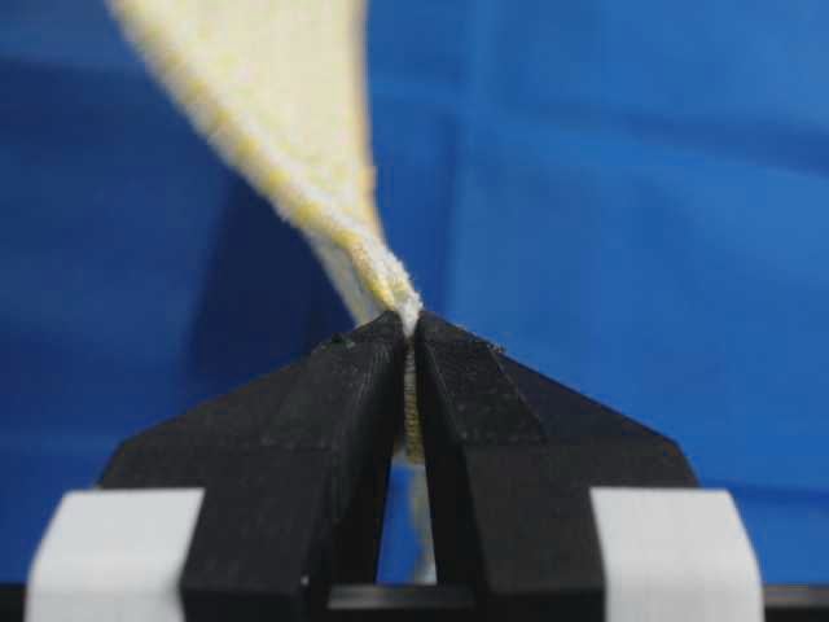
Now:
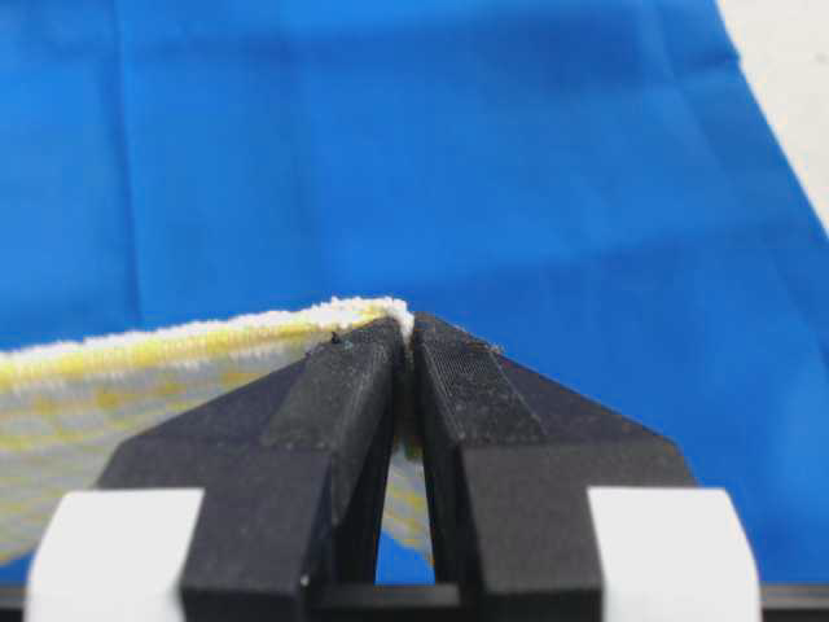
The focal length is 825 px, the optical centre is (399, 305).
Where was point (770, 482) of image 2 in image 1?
out of view
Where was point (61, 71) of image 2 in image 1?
out of view
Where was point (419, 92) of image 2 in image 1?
out of view
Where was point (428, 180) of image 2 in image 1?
out of view
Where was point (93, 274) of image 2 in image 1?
out of view
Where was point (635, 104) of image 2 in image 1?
out of view
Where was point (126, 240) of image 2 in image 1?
out of view
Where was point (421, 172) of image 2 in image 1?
out of view
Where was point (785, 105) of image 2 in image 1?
out of view
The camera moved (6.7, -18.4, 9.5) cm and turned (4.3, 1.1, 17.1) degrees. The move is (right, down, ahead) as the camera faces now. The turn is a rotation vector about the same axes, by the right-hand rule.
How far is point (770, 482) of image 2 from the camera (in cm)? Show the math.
Same point in image 1: out of view, so can't triangulate
Depth by eye ≈ 31.0 cm
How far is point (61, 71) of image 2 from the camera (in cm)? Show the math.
Same point in image 1: out of view, so can't triangulate
Depth by eye ≈ 39.0 cm
